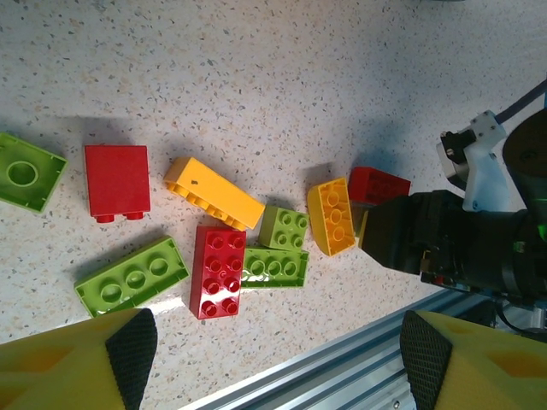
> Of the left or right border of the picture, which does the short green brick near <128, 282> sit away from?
Right.
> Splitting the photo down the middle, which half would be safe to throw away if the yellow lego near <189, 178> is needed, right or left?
Right.
